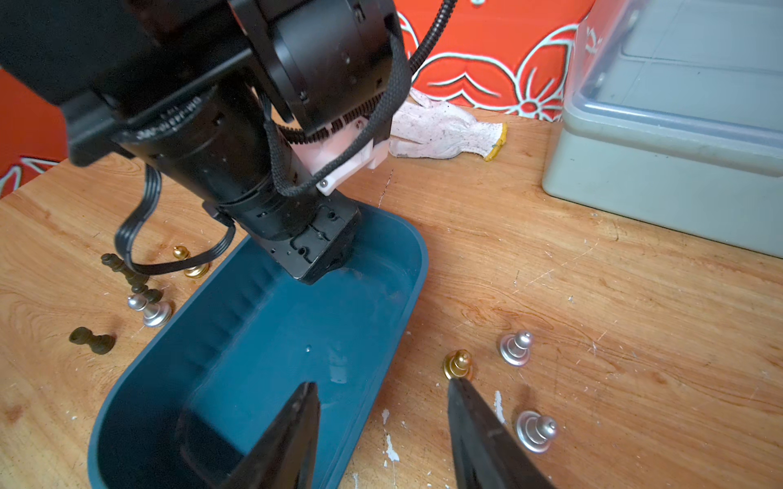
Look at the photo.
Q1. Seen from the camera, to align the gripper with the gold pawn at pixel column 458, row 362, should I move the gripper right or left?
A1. right

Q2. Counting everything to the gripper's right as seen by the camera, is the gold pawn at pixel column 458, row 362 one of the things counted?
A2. yes

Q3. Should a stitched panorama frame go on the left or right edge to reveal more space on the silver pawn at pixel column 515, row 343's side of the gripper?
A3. right

